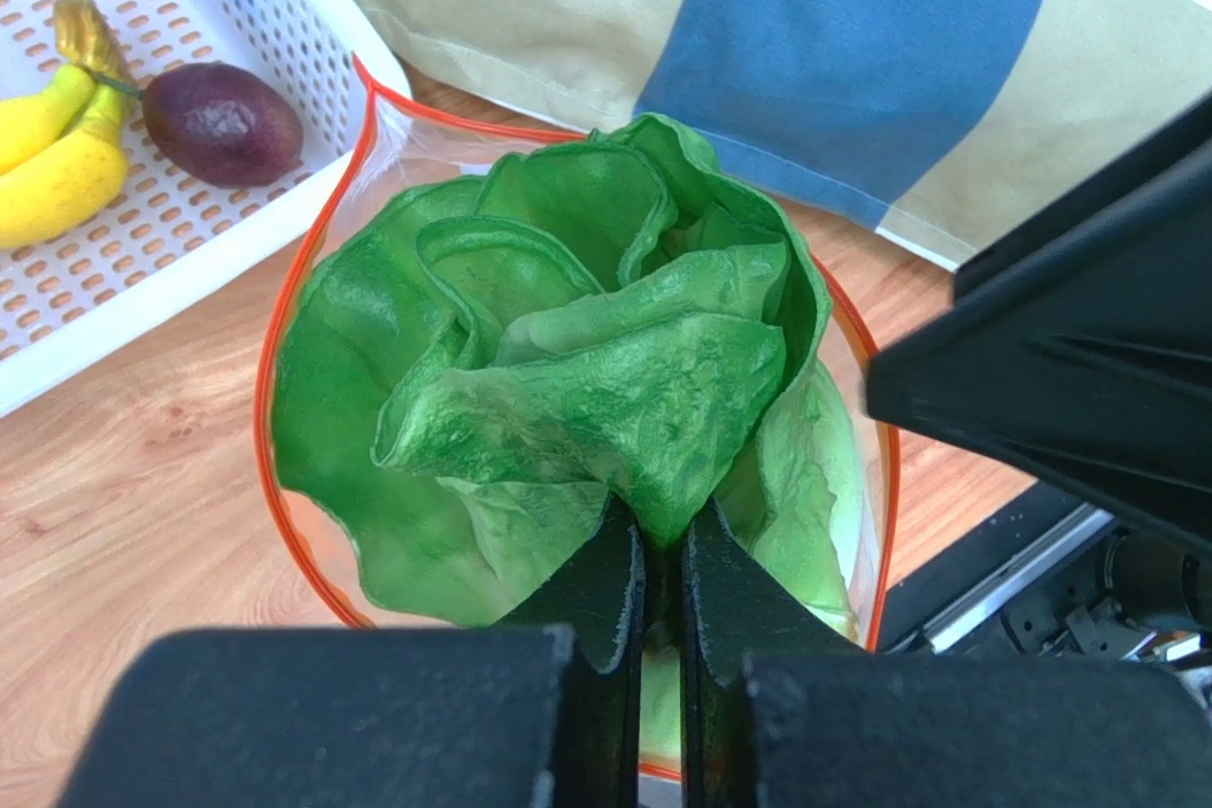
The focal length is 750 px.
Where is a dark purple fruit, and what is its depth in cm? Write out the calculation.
Pixel: (221, 122)
Edge pixels: (222, 63), (222, 187)
Size in the image = 187 - 63 = 124 px
Real size ≈ 5.6 cm
Depth = focal length · real size / size in the image = 750 · 5.6 / 124 = 33.9 cm
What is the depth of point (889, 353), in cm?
13.7
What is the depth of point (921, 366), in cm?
13.4
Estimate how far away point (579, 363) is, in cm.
11.5
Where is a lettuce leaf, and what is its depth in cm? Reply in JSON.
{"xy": [583, 343], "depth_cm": 12.3}
